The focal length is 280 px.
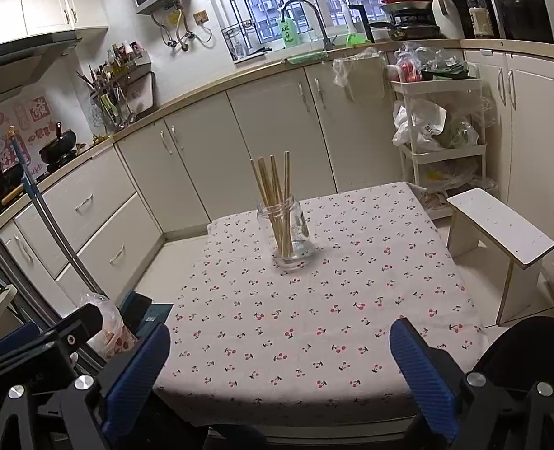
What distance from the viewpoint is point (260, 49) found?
153.2cm

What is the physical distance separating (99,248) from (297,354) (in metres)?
1.248

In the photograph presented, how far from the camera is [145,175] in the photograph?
1.486 metres

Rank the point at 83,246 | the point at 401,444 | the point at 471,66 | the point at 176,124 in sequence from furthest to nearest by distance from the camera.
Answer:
the point at 176,124 → the point at 83,246 → the point at 471,66 → the point at 401,444

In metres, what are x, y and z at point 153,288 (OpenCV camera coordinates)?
(-0.662, 0.326, 1.355)

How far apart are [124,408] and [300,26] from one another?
1909mm

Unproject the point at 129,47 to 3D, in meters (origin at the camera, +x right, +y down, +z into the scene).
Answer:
(-1.007, -1.244, 1.420)

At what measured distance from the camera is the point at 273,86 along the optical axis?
3.718ft

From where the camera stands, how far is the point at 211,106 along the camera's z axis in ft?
4.008

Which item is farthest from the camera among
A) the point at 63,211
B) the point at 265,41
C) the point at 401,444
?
the point at 265,41

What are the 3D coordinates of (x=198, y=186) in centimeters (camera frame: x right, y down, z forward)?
(-43.4, -21.7, 148.8)

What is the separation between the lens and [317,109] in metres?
1.157

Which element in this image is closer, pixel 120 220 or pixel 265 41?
pixel 120 220

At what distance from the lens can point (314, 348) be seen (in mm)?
341

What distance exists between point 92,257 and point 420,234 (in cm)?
134.5

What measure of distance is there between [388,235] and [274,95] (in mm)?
926

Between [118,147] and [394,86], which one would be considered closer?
[394,86]

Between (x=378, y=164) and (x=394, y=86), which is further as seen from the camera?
(x=378, y=164)

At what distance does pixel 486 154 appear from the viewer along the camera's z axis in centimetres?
93.8

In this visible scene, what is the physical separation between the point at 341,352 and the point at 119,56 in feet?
7.003

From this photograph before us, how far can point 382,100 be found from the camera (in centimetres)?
99.6

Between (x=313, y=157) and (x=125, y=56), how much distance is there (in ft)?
4.897

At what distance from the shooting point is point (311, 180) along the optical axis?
1.377 m
